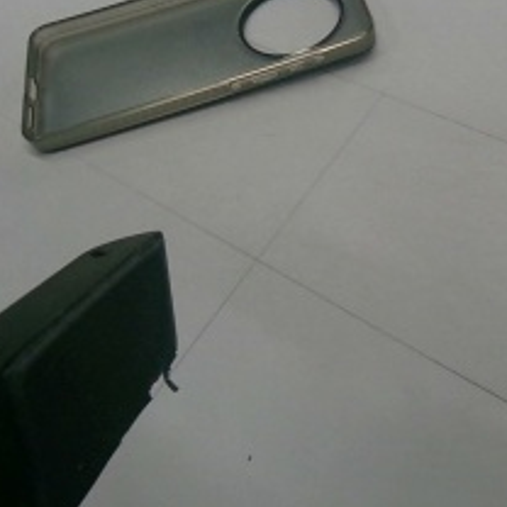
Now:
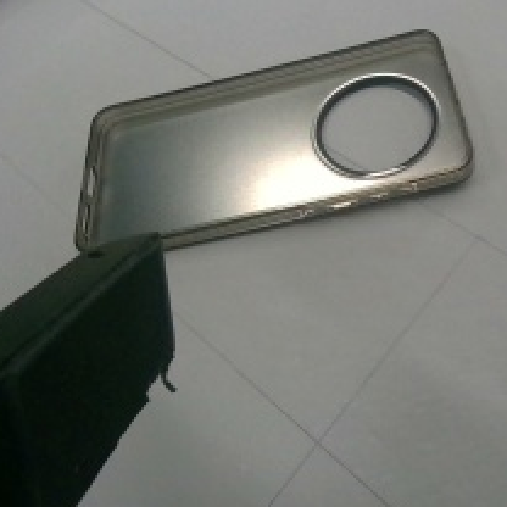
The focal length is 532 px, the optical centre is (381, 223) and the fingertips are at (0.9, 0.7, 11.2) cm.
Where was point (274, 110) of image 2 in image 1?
[198, 18]
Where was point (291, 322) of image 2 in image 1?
[227, 175]
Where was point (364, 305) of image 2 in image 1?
[289, 154]
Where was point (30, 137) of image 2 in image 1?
out of view
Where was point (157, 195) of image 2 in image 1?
[98, 94]
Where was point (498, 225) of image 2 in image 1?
[399, 81]
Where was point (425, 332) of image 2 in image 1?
[343, 167]
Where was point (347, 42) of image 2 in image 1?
out of view
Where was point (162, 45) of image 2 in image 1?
out of view
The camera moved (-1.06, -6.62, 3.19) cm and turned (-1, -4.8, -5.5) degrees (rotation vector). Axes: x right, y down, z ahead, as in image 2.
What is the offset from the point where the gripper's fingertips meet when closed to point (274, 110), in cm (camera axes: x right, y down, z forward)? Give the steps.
Same point in image 1: (198, 18)
Lens distortion: small
With the camera's turn undone = (198, 18) rotated by (1, 4.8, 5.5) degrees = (266, -2)
Disparity in y = -2 - 110 = -112 px
Pixels from centre = -2 - 223 = -225 px
Depth = (focal length * move down - pixels from centre * move ahead) / disparity = (532 * (-6.62) - (-225) * 3.19) / (-112) = (-3521.84 - (-717.75)) / (-112) = -2804.09 / (-112) = 25.0 cm
Right of the camera = (x - centre x) * depth / focal length = (274 - 381) * 25.0 / 532 = -5.0 cm
Down from the camera = (y - centre y) * depth / focal length = (110 - 223) * 25.0 / 532 = -5.3 cm
From the fingertips = (right, down, depth) - fingertips = (-5.0, -5.3, 25.0) - (0.9, 0.7, 11.2) = (-5.9, -6.0, 13.8) cm
If I closed now, would that point be between the fingertips? no
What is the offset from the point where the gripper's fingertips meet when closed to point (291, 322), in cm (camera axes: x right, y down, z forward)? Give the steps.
Same point in image 1: (227, 175)
Lens distortion: small
With the camera's turn undone = (227, 175) rotated by (1, 4.8, 5.5) degrees = (280, 155)
Disparity in y = 155 - 322 = -167 px
Pixels from centre = 155 - 223 = -68 px
Depth = (focal length * move down - pixels from centre * move ahead) / disparity = (532 * (-6.62) - (-68) * 3.19) / (-167) = (-3521.84 - (-216.92)) / (-167) = -3304.92 / (-167) = 19.8 cm
Right of the camera = (x - centre x) * depth / focal length = (291 - 381) * 19.8 / 532 = -3.3 cm
Down from the camera = (y - centre y) * depth / focal length = (322 - 223) * 19.8 / 532 = 3.7 cm
From the fingertips = (right, down, depth) - fingertips = (-3.3, 3.7, 19.8) - (0.9, 0.7, 11.2) = (-4.2, 3.0, 8.6) cm
If I closed now, would that point be between the fingertips? no
